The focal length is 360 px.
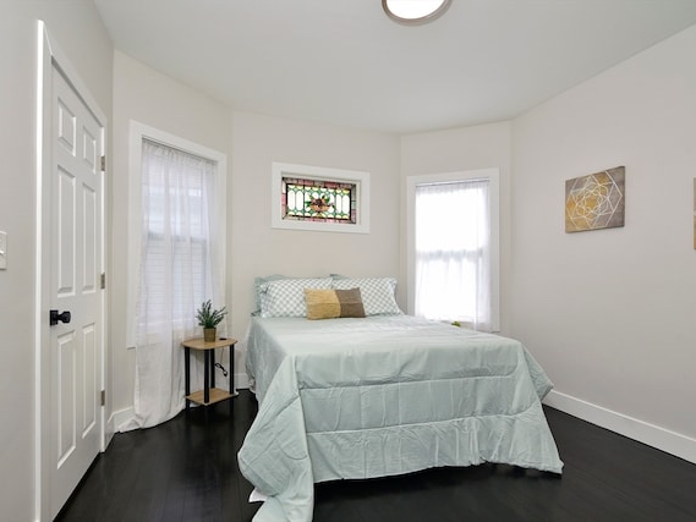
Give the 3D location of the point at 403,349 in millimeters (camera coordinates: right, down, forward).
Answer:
(290, 470, 1924)

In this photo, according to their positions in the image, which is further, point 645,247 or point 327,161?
point 327,161

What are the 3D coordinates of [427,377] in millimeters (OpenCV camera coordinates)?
(418, 617, 1919)

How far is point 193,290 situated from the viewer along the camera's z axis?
2.89 meters

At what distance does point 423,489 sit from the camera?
1838mm

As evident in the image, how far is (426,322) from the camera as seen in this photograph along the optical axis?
2.84 m

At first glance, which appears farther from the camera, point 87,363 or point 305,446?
point 87,363

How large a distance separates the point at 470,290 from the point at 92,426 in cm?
332

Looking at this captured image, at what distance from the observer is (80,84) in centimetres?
175

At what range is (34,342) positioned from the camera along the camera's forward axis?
1.35 meters

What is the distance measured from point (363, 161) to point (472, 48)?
165 centimetres

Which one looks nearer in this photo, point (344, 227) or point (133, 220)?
point (133, 220)

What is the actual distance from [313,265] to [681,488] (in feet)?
9.66

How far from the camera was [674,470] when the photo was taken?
2121 millimetres

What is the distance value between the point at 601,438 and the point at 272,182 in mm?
3341

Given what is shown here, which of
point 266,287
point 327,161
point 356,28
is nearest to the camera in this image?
point 356,28

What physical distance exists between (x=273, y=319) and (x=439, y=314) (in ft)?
5.99

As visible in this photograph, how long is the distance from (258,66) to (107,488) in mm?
2826

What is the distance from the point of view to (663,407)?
7.87 ft

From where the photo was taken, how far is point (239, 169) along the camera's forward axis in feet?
11.1

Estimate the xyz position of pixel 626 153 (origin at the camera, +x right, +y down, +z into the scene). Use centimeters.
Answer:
(199, -77, 265)

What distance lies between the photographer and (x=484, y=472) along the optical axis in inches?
79.4

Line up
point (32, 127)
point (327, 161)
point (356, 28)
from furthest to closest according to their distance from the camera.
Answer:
point (327, 161), point (356, 28), point (32, 127)
